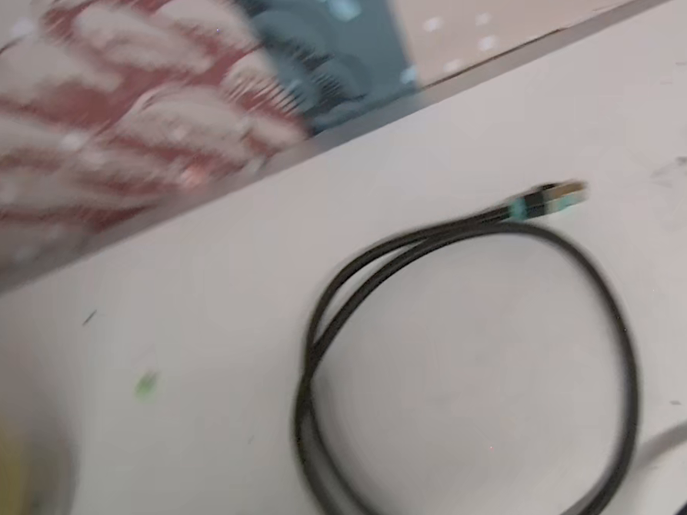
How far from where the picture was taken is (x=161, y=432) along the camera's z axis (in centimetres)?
30.8

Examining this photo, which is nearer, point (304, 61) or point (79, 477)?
point (79, 477)

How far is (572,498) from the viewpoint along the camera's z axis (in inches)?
8.13

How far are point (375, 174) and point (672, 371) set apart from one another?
21.0 centimetres

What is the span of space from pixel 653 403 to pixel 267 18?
1.000 feet

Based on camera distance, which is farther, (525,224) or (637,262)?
(525,224)

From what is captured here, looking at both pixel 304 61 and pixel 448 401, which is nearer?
pixel 448 401

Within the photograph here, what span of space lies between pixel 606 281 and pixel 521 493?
0.112m

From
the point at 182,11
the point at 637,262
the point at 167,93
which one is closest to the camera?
the point at 637,262

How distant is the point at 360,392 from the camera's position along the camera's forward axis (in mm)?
274

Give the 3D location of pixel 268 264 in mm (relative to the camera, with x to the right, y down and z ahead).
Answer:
(-40, 6, 339)

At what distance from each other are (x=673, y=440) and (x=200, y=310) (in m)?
0.270

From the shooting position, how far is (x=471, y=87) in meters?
0.352

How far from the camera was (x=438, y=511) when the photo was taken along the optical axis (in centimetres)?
22.9

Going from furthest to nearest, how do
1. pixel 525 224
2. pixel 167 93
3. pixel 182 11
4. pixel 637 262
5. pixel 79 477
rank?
pixel 167 93 → pixel 182 11 → pixel 79 477 → pixel 525 224 → pixel 637 262

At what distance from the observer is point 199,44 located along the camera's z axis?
0.363 m

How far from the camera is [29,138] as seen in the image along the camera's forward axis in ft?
1.270

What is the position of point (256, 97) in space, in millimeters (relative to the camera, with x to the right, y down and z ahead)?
(-50, -97, 390)

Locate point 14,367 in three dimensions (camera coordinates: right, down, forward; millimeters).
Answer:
(-184, 65, 369)

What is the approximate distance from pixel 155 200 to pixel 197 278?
3.89 inches

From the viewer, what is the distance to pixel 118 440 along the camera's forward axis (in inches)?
12.41

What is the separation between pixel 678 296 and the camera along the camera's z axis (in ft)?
0.758

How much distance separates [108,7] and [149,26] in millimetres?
19
